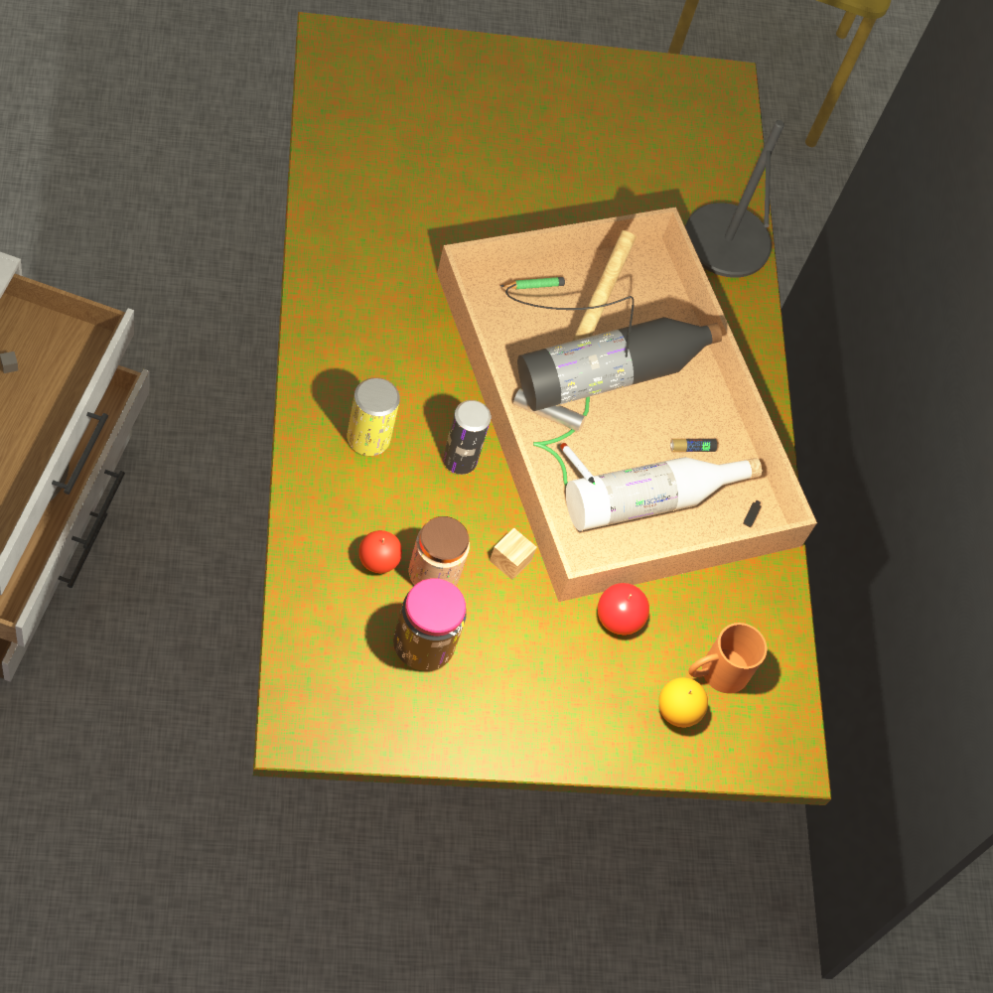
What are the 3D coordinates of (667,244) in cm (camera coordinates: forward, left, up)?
(307.9, -28.2, 41.5)

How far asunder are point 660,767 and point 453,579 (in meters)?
0.396

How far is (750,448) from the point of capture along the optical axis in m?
2.918

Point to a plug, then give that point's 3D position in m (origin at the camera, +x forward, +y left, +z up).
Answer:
[752,513], at (2.853, -0.391, -0.027)

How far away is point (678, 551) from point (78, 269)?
1763 millimetres

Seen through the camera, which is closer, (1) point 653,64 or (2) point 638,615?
(2) point 638,615

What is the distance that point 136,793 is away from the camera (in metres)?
3.400

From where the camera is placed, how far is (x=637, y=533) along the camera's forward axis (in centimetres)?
280.8

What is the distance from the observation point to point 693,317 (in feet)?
9.926

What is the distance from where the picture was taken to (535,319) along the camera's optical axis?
2971 millimetres

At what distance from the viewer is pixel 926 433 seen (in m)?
3.130

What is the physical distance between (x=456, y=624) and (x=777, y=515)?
599 mm

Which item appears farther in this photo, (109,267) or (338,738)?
(109,267)

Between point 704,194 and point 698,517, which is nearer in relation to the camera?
point 698,517

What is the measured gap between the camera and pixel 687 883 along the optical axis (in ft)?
11.457

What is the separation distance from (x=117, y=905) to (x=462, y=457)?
112.9 centimetres

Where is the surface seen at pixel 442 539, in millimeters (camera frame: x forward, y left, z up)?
(2621, 76, -61)

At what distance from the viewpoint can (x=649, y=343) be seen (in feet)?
9.208
